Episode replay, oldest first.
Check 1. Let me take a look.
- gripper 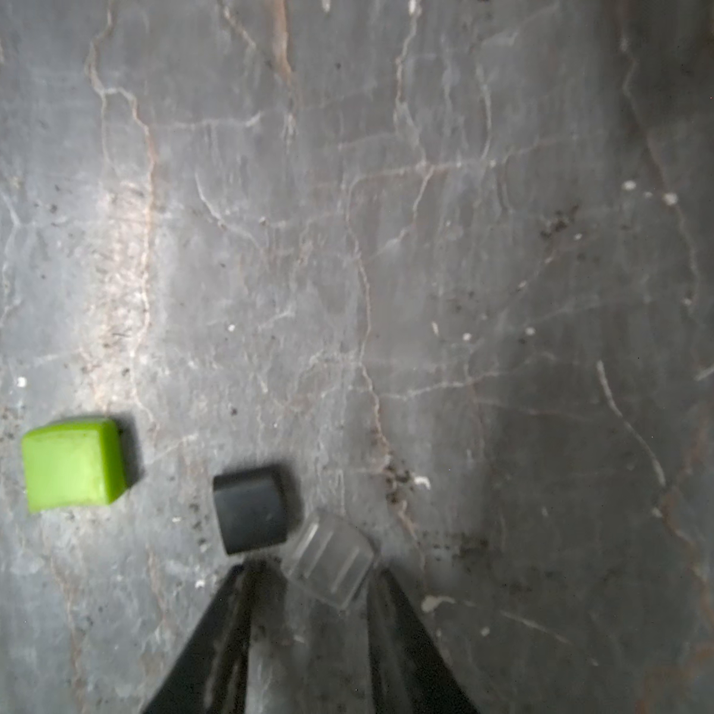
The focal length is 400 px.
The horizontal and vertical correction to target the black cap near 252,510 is 1.6 centimeters to the left and 1.9 centimeters up.
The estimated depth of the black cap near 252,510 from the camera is 9.0 centimeters.
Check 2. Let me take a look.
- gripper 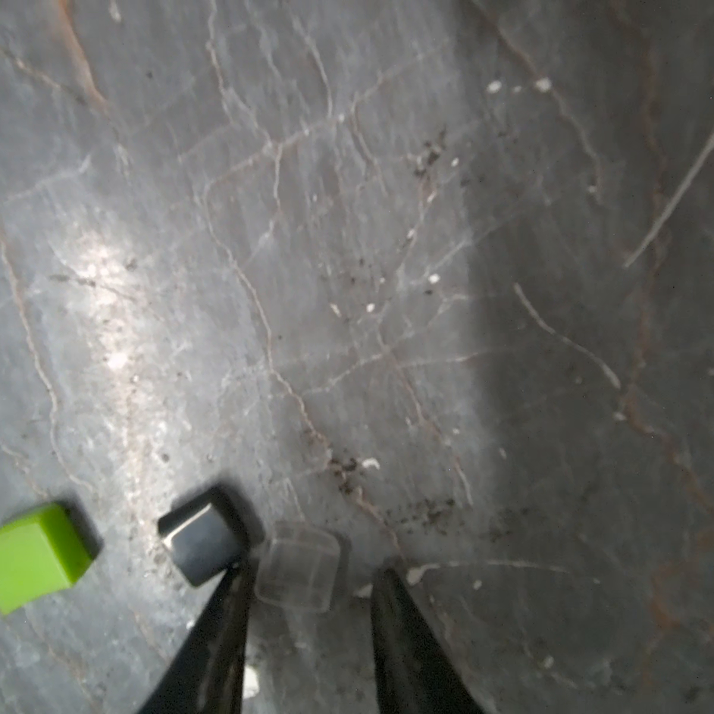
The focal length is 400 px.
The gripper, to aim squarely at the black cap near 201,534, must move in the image up.
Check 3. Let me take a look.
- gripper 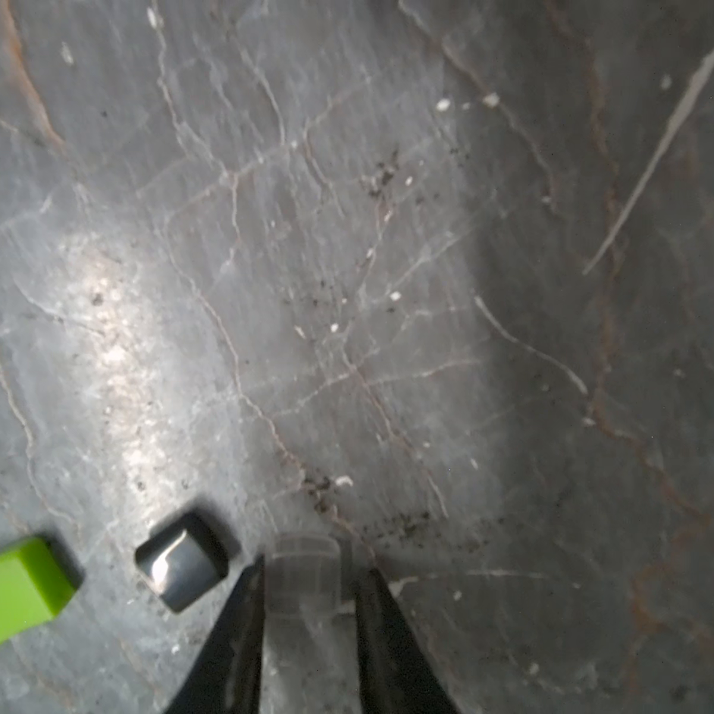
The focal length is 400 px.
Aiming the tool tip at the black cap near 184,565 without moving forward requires 3.1 centimeters to the left and 0.8 centimeters up.
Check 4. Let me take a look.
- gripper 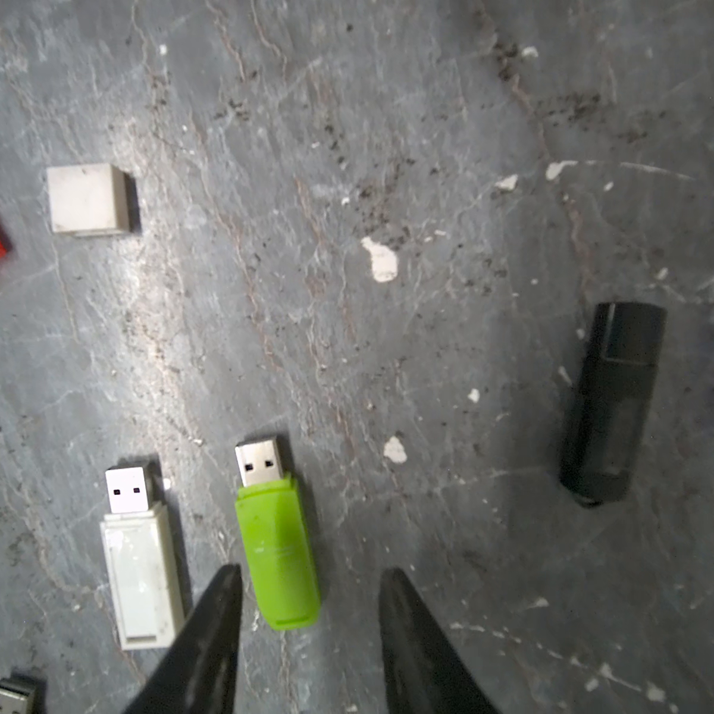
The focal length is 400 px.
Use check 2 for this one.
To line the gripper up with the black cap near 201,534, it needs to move 2.7 centimeters to the left.
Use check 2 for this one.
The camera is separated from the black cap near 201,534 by 9.0 centimeters.
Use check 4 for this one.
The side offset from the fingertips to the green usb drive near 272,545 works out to 1.4 centimeters to the left.
